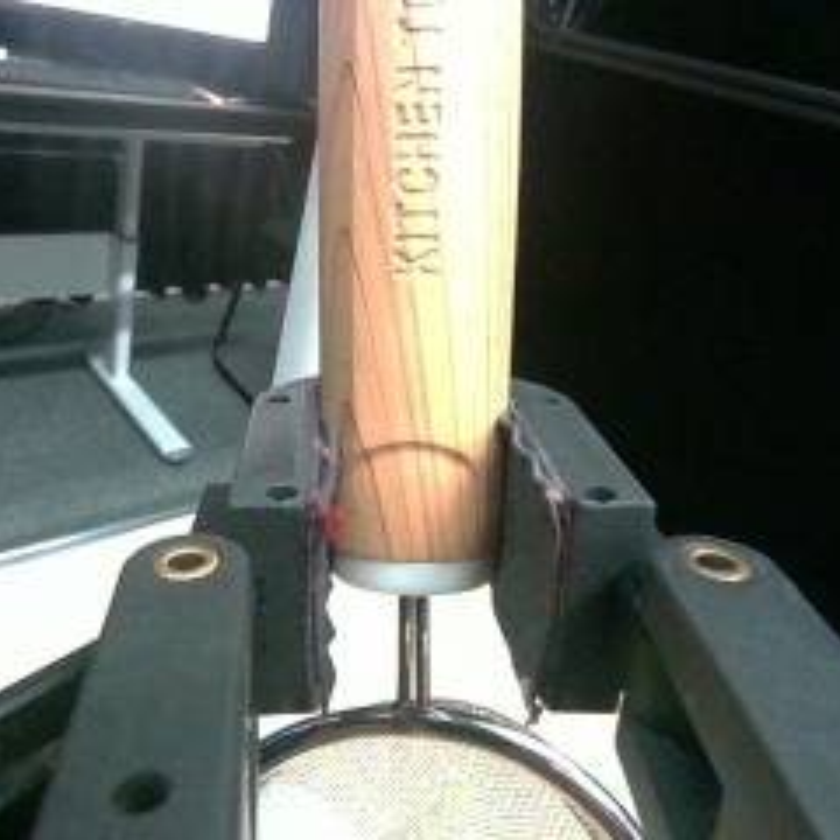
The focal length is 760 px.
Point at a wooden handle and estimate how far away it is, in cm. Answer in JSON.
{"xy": [421, 57], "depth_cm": 8.5}
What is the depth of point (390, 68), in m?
0.086
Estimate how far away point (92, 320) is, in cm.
222.0
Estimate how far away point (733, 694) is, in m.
0.056
